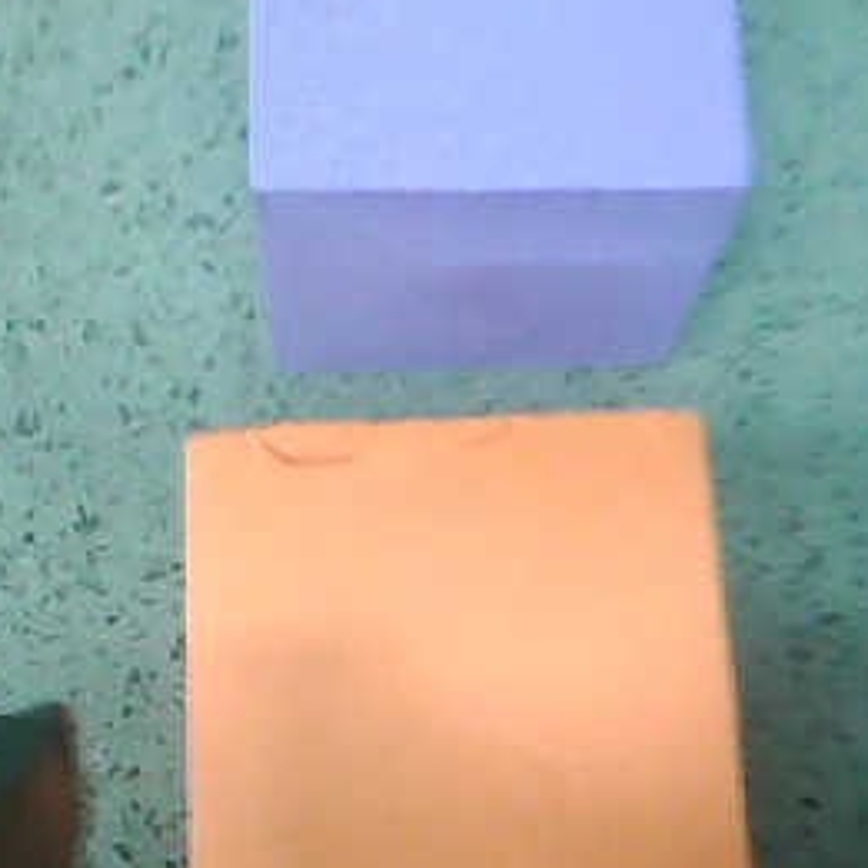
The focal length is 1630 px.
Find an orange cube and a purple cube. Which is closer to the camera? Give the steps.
Orange cube: at (460, 746), depth ≈ 17.1 cm
Purple cube: at (497, 81), depth ≈ 19.4 cm
Compare the depths: 17.1 < 19.4
Closer to the camera: orange cube
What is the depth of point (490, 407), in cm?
24.6
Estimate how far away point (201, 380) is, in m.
0.243
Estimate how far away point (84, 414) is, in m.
0.240
